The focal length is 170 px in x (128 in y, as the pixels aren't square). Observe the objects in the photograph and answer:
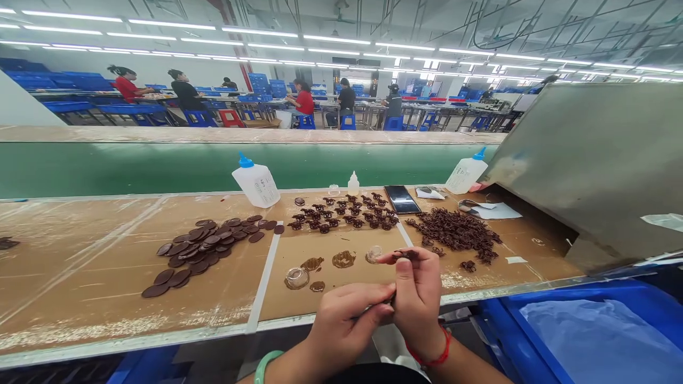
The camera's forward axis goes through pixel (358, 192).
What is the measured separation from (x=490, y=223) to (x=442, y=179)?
1.034ft

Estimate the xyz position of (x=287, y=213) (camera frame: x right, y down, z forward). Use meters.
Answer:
(-0.198, 0.079, 0.471)

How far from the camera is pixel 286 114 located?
3268mm

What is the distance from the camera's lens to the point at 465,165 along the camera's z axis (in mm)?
527

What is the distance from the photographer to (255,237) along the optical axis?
396mm

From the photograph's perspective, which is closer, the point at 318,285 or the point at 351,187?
the point at 318,285

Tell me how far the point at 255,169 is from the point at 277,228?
199 millimetres

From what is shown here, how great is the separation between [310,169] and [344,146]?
0.338 m

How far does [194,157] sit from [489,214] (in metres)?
1.373

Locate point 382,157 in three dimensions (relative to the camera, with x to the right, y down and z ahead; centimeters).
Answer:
(12.5, -23.7, 89.6)

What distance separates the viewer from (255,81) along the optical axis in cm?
525.5

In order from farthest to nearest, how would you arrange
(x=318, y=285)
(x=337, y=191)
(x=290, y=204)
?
1. (x=337, y=191)
2. (x=290, y=204)
3. (x=318, y=285)

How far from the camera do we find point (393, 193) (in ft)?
1.838

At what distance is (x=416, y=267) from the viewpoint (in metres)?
0.214

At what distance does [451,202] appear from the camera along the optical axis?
54.3 cm

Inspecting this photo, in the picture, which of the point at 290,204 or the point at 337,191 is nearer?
the point at 290,204

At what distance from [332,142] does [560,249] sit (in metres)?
1.090

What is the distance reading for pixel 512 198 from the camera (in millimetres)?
600

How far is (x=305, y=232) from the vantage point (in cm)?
41.4

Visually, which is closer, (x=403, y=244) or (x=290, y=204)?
(x=403, y=244)

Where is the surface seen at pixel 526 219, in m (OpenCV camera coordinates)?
(0.505, 0.110, 0.507)

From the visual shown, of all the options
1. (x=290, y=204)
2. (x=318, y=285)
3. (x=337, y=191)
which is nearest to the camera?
(x=318, y=285)

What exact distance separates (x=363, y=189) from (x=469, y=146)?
102.8 centimetres
